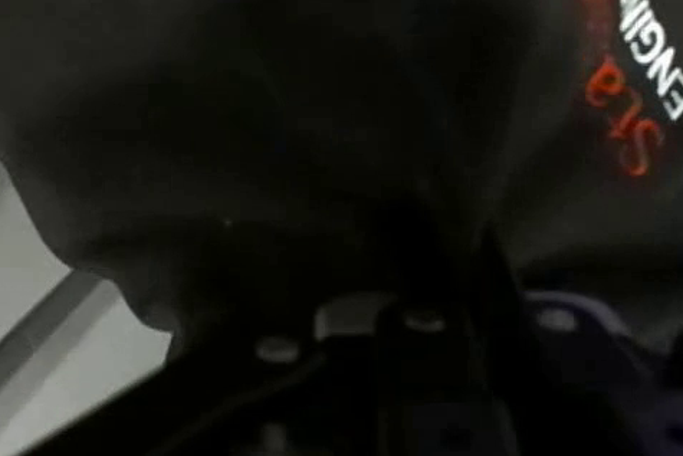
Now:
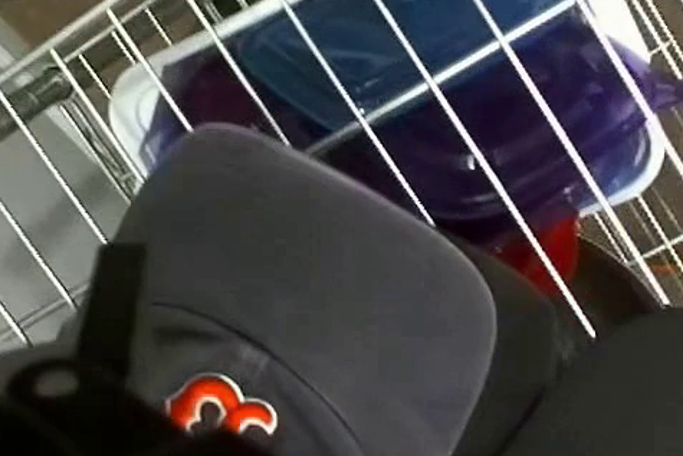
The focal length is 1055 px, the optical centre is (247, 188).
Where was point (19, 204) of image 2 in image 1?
hidden
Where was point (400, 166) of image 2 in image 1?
out of view
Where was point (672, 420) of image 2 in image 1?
out of view
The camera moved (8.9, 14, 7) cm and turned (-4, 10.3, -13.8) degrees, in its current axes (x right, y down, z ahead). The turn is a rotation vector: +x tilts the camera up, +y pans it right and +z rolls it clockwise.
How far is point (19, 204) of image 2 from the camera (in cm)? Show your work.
In image 1: hidden, so can't triangulate
Depth ≈ 118.7 cm
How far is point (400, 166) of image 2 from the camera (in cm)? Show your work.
In image 1: out of view, so can't triangulate
Depth ≈ 54.9 cm
